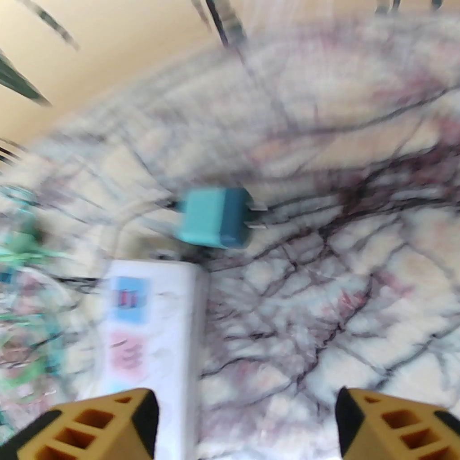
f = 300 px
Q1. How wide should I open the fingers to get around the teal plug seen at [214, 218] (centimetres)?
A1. Close to 5.0 cm.

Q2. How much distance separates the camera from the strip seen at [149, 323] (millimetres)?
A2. Roughly 197 mm.

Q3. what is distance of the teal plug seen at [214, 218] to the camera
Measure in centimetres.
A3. Roughly 20.5 cm from the viewpoint.

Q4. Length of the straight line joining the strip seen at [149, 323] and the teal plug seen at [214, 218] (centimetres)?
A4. Estimated: 8.8 cm.

